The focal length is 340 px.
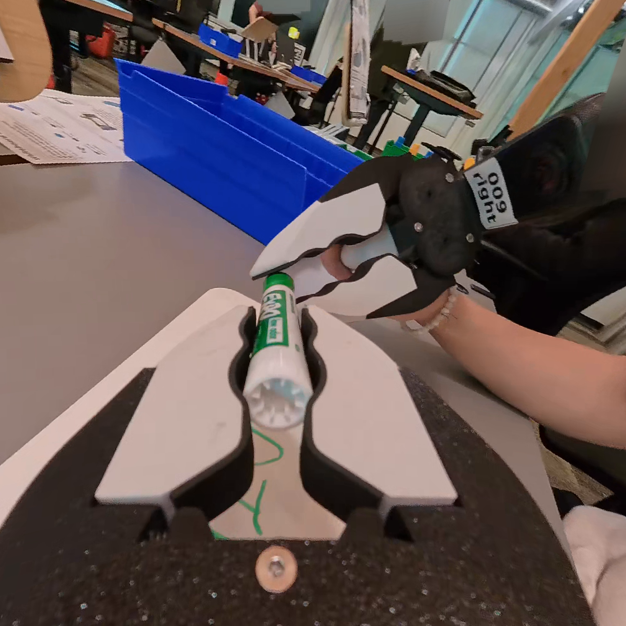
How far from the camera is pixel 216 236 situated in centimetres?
38.6

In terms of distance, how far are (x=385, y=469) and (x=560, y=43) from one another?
6.853 meters

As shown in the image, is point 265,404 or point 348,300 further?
point 348,300

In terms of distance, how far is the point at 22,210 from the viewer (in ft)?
0.916

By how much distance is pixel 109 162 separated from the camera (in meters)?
0.421

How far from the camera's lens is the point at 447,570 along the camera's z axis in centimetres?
4.8

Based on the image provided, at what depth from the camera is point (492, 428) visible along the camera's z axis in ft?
1.040

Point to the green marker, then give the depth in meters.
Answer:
[275,340], 0.100 meters

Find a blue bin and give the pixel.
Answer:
(225,145)

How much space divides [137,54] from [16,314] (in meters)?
4.628

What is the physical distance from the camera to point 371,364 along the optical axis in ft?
0.315

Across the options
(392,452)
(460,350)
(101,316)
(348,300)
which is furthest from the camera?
(460,350)

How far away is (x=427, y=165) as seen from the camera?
22.3 cm

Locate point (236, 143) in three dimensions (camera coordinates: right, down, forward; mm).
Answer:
(-85, -179, 370)

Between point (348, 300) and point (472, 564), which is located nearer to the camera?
point (472, 564)

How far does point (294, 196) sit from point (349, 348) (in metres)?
0.297

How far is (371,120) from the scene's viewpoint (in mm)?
2913

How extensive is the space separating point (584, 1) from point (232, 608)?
246.13 inches

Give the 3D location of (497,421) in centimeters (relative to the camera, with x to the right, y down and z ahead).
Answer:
(17.1, 10.4, 33.0)
